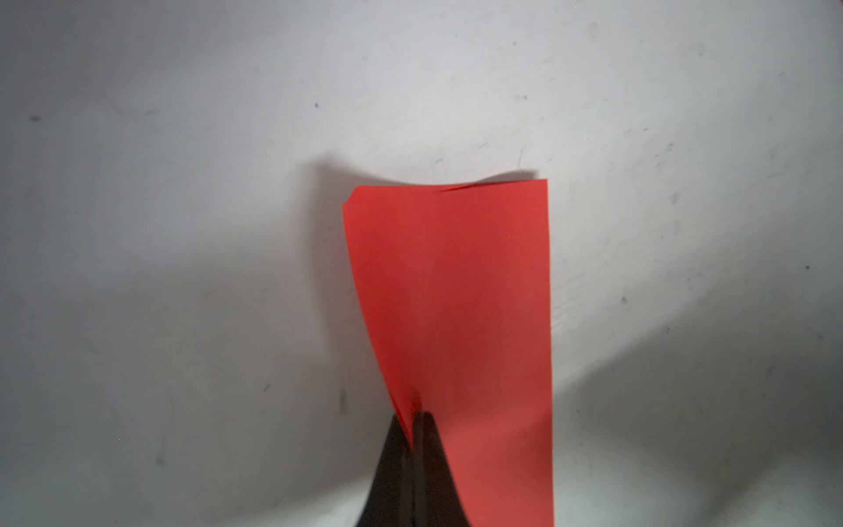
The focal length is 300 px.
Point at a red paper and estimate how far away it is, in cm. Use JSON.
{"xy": [449, 249], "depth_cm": 9.1}
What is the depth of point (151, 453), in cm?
8.1
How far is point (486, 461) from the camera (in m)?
0.10
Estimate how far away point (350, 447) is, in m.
0.10
